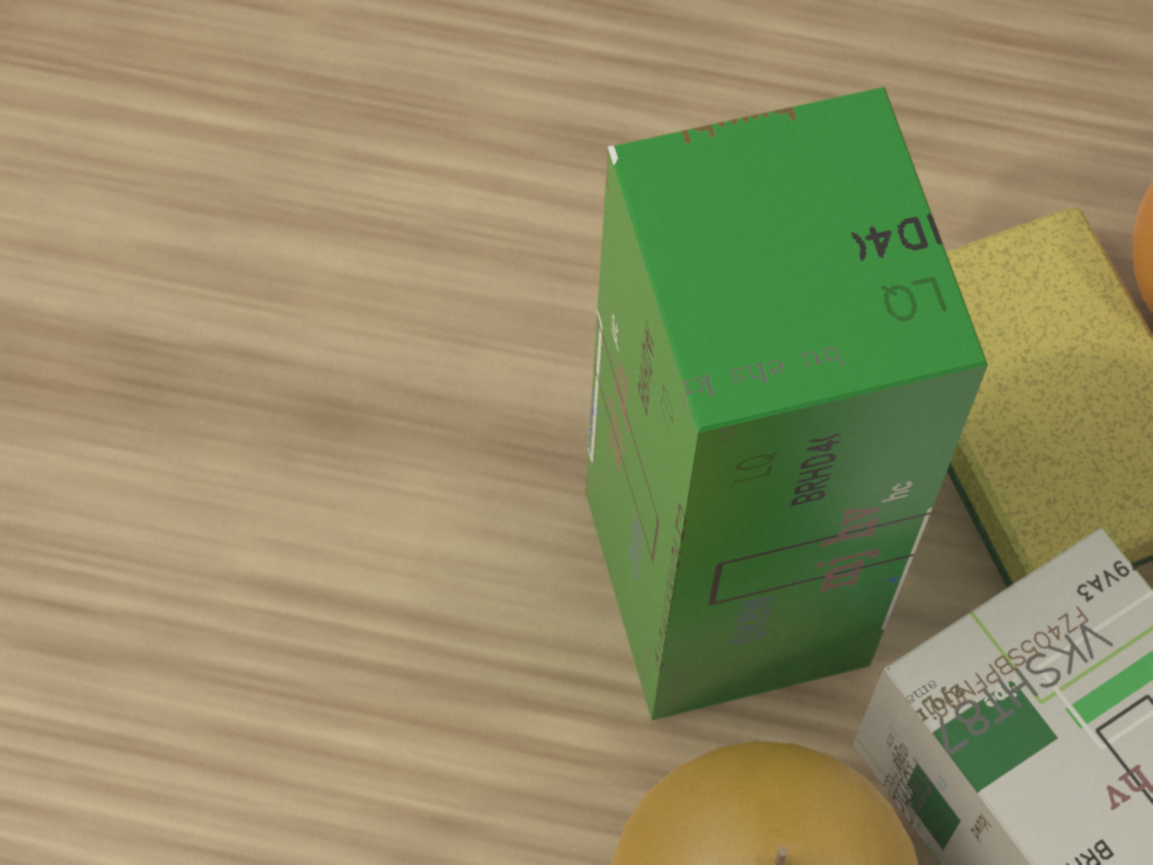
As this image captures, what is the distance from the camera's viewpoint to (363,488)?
751 millimetres

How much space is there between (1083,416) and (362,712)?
0.756 feet

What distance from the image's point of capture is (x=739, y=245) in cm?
55.9

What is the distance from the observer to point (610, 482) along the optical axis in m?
0.69

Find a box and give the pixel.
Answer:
(770, 394)

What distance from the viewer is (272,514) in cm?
74.7

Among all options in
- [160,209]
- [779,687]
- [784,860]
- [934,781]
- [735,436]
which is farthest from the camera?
[160,209]

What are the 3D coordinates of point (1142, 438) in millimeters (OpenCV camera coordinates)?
(168, 2, 737)

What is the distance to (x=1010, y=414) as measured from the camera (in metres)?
0.74

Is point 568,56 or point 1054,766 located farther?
point 568,56

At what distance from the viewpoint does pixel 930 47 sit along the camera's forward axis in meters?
0.82

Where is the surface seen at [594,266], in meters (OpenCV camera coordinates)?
(0.006, -0.052, 0.785)

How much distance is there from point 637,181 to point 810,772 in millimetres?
173

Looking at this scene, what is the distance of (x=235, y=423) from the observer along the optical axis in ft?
2.49

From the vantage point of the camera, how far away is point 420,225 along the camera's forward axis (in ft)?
2.59

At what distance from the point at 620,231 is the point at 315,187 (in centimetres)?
23.7

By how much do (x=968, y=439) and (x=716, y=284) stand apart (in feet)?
0.67

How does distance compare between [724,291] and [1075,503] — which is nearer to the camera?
[724,291]
